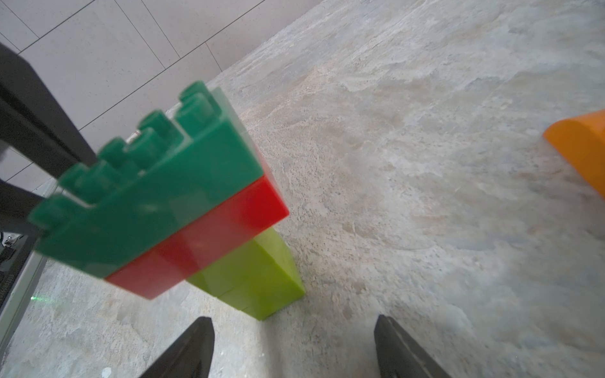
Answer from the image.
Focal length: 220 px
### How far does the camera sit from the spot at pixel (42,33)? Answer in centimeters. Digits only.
37

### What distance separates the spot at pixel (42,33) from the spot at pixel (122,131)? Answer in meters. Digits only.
0.17

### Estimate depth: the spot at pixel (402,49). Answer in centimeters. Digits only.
24

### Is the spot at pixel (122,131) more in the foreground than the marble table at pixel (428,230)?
no

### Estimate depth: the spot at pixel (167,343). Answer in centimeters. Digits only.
13

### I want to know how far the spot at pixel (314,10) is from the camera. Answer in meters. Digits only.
0.46

